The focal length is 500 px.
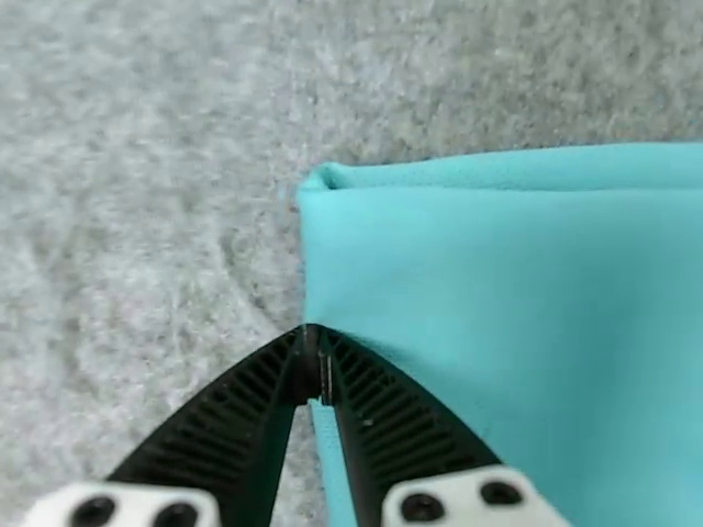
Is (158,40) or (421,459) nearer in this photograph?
(421,459)

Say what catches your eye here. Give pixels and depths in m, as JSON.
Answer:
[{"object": "teal shirt", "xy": [494, 286], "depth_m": 0.119}]

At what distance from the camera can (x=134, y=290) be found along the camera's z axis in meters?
0.123

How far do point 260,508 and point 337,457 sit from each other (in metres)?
0.046

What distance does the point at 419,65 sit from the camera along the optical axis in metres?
0.113

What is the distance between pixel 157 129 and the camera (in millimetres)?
114

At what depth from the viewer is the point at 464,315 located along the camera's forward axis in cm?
12.2

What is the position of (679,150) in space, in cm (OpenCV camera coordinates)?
(7.6, -2.4, 11.1)

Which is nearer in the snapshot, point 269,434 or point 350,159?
point 269,434

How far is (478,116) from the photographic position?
116mm

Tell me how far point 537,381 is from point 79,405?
0.118 metres

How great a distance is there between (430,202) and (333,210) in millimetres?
22

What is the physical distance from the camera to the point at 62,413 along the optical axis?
0.431ft

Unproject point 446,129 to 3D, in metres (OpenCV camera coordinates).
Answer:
(0.025, -0.030, 0.117)

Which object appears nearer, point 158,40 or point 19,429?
point 158,40

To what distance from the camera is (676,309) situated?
0.120m

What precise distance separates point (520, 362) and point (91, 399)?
11.0 centimetres

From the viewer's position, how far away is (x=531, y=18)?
111mm
